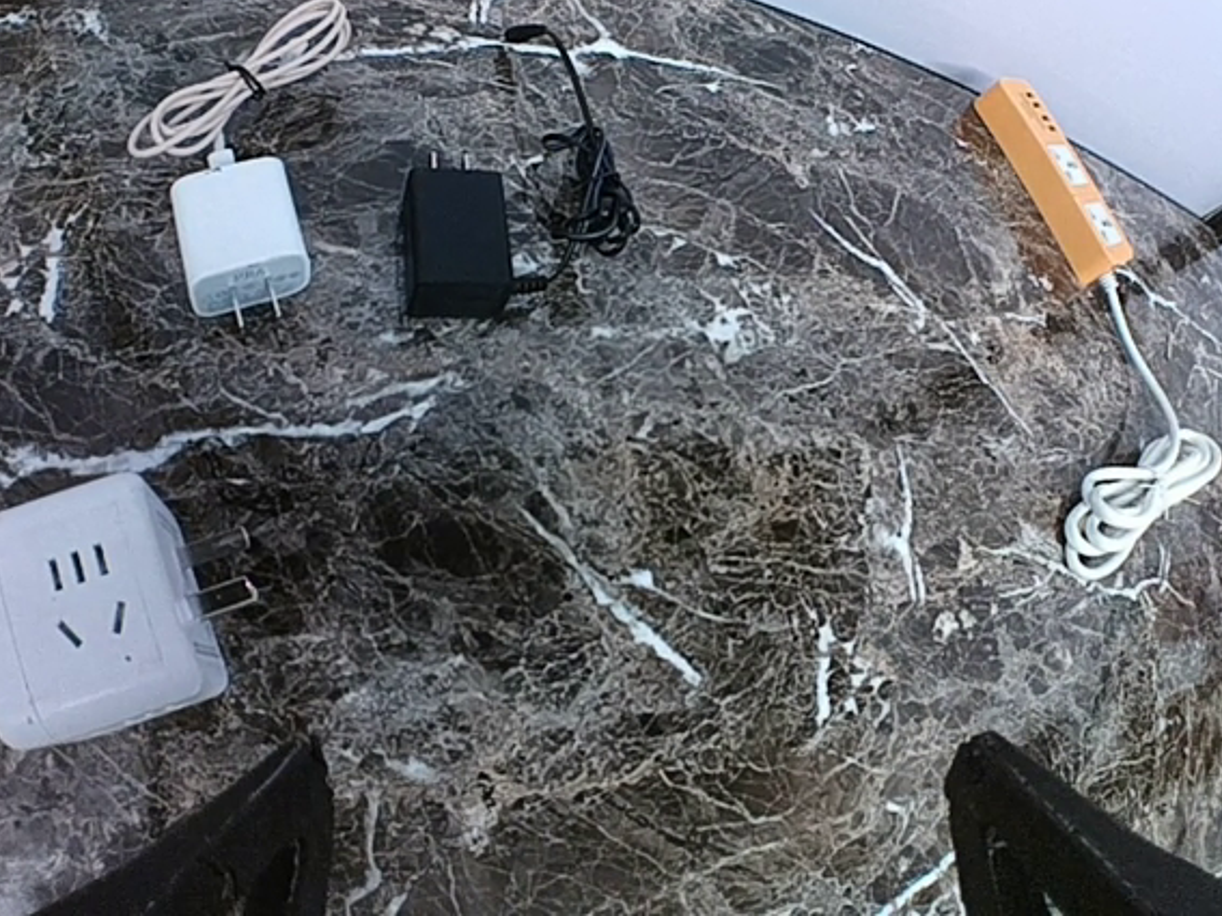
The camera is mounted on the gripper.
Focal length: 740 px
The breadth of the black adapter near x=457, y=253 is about 0.036 m.
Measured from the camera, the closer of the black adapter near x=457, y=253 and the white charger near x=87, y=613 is the white charger.
